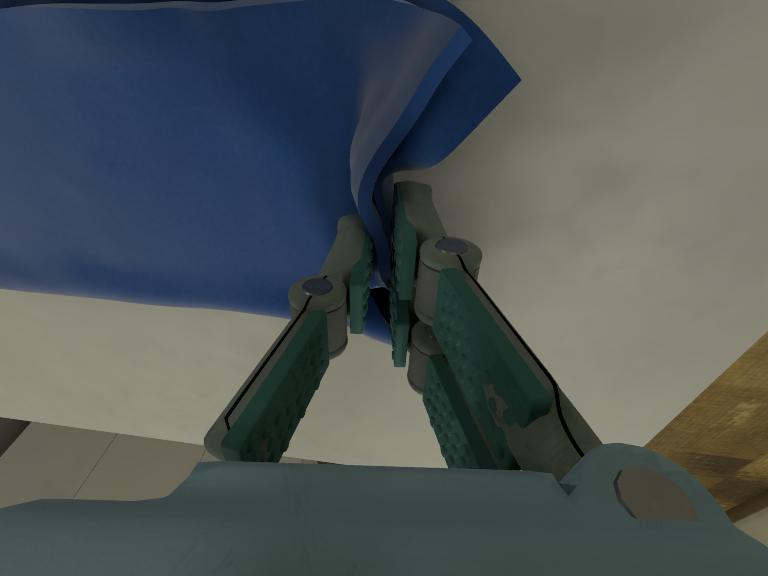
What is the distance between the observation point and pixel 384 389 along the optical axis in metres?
0.280

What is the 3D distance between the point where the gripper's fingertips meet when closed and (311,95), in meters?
0.066

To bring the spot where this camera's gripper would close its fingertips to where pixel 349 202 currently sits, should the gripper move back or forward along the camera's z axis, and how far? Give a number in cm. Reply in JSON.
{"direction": "forward", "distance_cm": 3.4}

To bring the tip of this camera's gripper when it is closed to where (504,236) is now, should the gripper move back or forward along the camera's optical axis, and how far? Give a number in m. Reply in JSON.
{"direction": "forward", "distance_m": 0.046}

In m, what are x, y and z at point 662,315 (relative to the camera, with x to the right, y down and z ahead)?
(0.147, 0.015, 0.196)

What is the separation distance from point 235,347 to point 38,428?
8.750 feet

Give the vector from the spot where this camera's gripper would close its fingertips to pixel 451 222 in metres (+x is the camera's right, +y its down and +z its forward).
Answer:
(0.033, -0.020, 0.045)

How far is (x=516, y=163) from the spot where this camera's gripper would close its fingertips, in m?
0.072

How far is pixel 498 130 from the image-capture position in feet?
0.475

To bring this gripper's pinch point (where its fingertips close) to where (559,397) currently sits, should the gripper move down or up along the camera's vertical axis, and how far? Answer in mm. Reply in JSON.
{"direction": "down", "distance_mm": 27}

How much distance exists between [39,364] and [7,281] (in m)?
0.142

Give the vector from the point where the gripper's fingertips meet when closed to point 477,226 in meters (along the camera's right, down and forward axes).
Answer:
(0.045, -0.018, 0.045)

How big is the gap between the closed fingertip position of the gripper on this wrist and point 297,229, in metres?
0.065

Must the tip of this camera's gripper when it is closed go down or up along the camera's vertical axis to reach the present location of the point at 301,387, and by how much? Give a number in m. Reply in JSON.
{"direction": "down", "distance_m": 0.032}

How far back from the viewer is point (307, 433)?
13.69 inches

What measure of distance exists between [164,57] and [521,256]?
0.168 metres

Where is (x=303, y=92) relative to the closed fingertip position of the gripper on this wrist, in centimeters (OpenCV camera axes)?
(-2.9, -6.1, 0.6)

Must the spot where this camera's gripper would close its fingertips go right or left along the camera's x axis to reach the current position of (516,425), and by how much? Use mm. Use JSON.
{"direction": "right", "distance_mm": 21}

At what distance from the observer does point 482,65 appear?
100 mm

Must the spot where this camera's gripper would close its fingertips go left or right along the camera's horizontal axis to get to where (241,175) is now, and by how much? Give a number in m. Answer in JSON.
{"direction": "left", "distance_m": 0.062}
